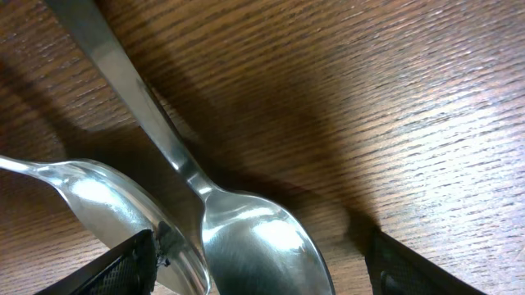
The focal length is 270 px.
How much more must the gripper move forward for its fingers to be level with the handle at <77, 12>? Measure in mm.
approximately 8mm
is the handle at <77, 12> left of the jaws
yes
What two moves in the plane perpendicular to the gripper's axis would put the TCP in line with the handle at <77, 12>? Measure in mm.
left 50mm; up 74mm
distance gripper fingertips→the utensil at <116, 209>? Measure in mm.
approximately 53mm
